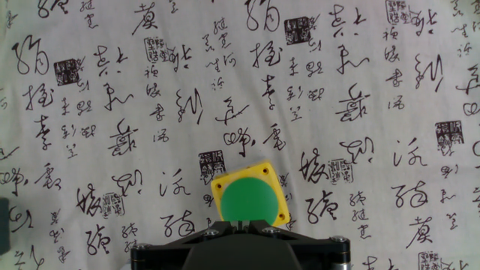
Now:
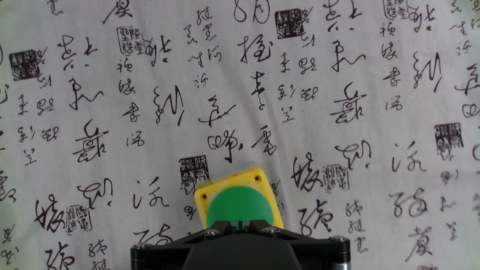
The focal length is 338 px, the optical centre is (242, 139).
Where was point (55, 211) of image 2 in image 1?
[93, 197]
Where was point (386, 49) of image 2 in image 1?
[389, 52]
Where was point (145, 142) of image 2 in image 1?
[170, 139]
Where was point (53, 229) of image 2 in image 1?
[92, 213]
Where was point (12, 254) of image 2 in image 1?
[58, 234]
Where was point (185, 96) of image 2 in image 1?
[204, 98]
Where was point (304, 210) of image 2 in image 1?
[311, 200]
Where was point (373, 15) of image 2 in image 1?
[376, 20]
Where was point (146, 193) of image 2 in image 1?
[171, 182]
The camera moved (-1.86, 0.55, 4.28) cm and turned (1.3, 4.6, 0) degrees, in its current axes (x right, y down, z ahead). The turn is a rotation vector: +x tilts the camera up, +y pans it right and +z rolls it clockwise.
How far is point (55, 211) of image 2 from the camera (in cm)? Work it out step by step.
Same point in image 1: (93, 197)
Lens distortion: small
With the camera's turn undone = (93, 197) rotated by (-1.3, -4.6, 0) degrees = (59, 207)
Parallax in x = 59 - 55 = 4 px, too small to triangulate
Estimated depth ~ 37.8 cm
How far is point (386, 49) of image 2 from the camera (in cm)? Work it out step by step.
Same point in image 1: (389, 52)
Lens distortion: small
With the camera's turn undone = (389, 52) rotated by (-1.3, -4.6, 0) degrees = (357, 63)
Parallax in x = 357 - 386 = -29 px
Pixels from centre = 357 - 242 = 115 px
Depth = (focal length * move right - pixels from centre * move ahead) / parallax = (338 * (-1.86) - 115 * 4.28) / (-29) = (-628.68 - 492.2) / (-29) = -1120.88 / (-29) = 38.7 cm
